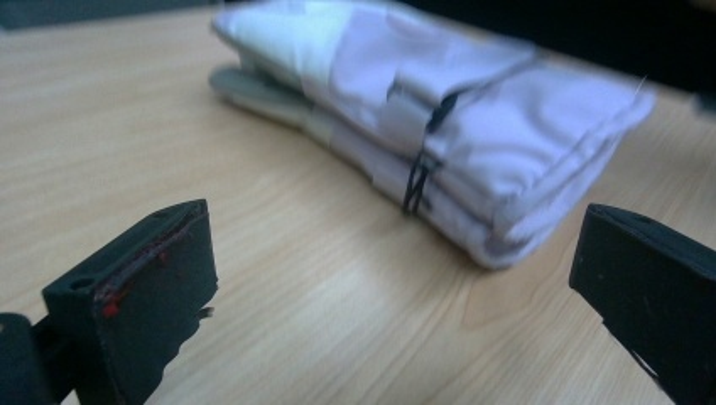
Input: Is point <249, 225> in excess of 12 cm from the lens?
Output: Yes.
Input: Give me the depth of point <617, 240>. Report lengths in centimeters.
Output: The range from the camera to point <617, 240> is 7.8 cm.
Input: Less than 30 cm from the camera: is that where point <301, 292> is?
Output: Yes.
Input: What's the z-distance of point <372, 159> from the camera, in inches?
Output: In camera coordinates, point <372, 159> has a depth of 7.6 in.
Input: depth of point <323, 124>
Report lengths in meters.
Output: The range from the camera to point <323, 124> is 0.215 m.
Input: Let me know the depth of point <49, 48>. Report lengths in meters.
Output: Point <49, 48> appears at a camera distance of 0.329 m.
